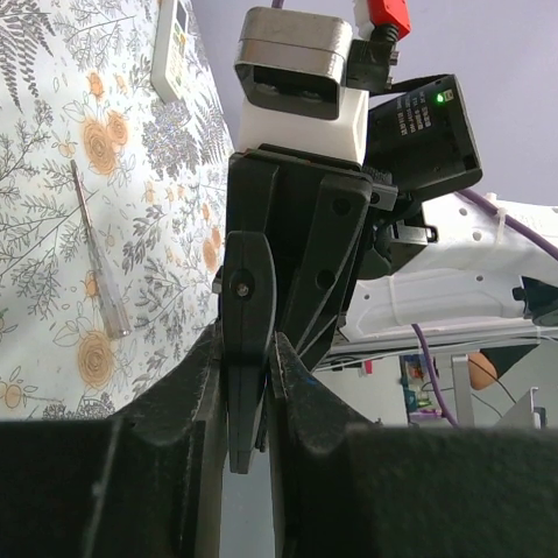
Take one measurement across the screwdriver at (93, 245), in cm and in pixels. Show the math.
Actual size ≈ 13.1 cm
Edges: (71, 170), (120, 337)
Size in the image = √((120 − 71)² + (337 − 170)²) = 174 px
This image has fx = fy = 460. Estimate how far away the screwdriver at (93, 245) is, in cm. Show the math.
Depth = focal length × actual size / size in the image = 460 × 13.1 / 174 = 34.6 cm
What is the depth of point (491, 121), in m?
0.687
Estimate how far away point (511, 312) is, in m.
0.467
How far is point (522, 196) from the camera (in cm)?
73.5
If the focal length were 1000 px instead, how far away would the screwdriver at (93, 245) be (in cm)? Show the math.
Depth = focal length × actual size / size in the image = 1000 × 13.1 / 174 = 75.3 cm
